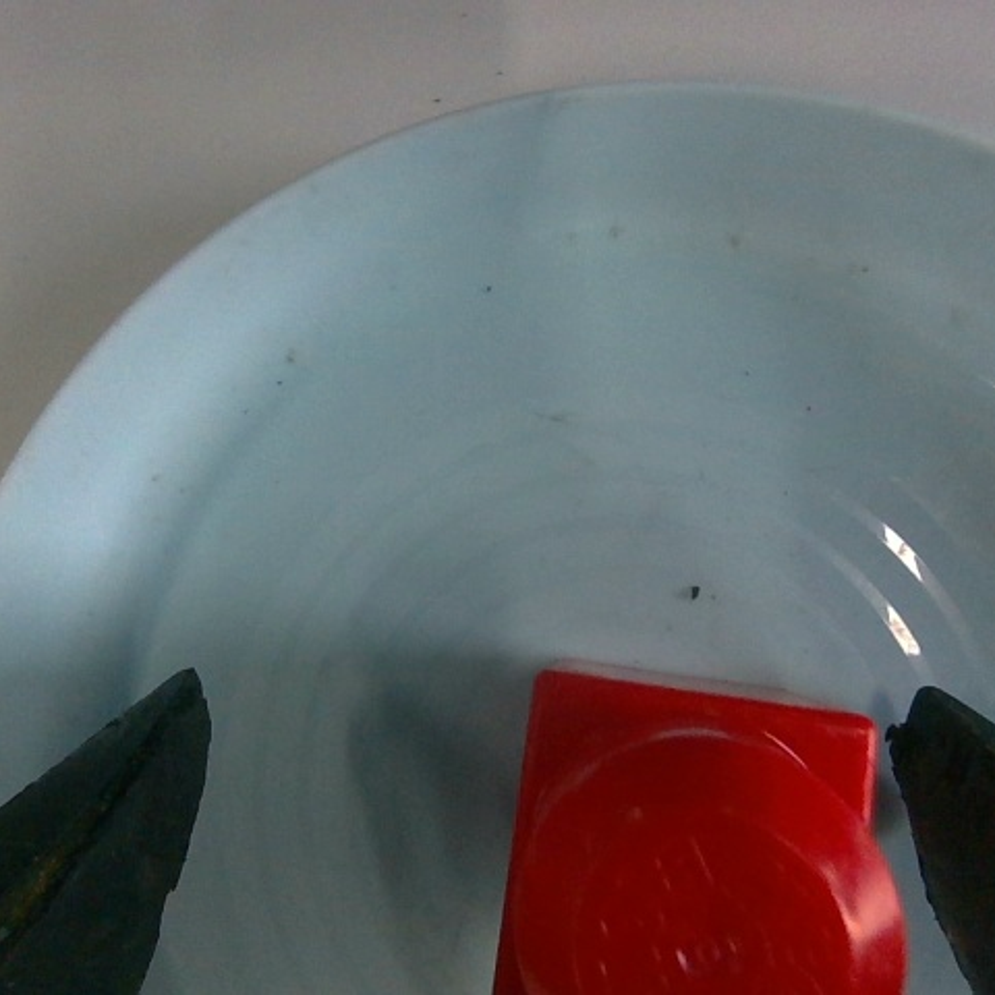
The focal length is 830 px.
Question: From where the fingers are now, what move reaches the light blue plate seen at (x=566, y=361)? Give all three directions.
Answer: 0.1 inches right, 1.2 inches up and 1.3 inches forward to reach the light blue plate seen at (x=566, y=361).

Question: In which lateral direction, left or right, does the red block seen at (x=695, y=848) sit relative to the gripper?
Answer: Right for the red block seen at (x=695, y=848).

Question: For this image, determine the depth of the red block seen at (x=695, y=848).
Answer: Roughly 2.8 inches.

